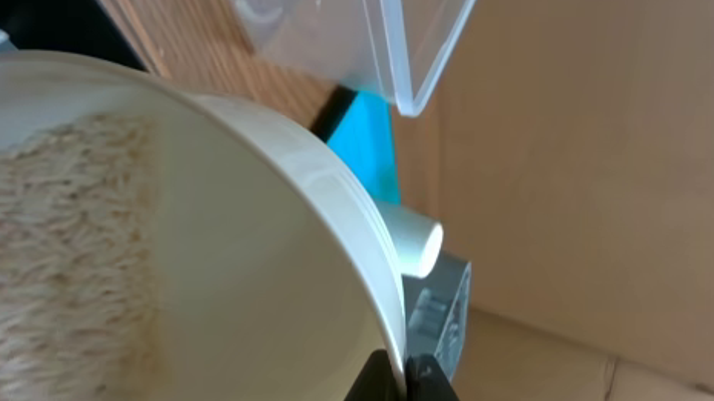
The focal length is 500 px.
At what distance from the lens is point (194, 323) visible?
0.139 metres

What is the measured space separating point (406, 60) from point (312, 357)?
13.9 cm

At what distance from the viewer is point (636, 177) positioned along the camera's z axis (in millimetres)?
664

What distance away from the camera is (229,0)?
253 mm

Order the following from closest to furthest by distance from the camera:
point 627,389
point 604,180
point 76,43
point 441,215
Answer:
1. point 76,43
2. point 604,180
3. point 441,215
4. point 627,389

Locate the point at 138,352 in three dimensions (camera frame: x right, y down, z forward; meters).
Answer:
(-0.057, 0.040, 0.137)

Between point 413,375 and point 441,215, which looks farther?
point 441,215

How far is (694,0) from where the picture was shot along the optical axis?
441mm

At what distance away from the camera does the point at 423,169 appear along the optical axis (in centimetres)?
68.8

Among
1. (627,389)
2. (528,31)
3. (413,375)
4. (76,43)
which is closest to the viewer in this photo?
(413,375)

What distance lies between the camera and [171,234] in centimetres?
13.7

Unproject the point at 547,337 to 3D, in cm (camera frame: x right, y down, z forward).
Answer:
(48.9, 35.1, 124.1)

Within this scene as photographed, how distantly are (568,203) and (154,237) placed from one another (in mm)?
752

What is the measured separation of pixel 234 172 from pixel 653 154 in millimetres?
645

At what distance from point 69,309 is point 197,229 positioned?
0.036 metres

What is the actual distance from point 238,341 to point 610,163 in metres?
0.659

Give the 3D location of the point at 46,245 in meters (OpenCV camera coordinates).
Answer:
(-0.073, 0.011, 0.125)

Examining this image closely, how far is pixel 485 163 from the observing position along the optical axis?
2.594 feet

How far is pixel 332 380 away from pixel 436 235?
36.1 cm

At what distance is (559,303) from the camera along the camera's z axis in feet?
3.555

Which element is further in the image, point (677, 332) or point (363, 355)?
point (677, 332)

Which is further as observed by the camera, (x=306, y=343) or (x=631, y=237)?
(x=631, y=237)

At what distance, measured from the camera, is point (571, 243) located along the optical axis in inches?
34.16
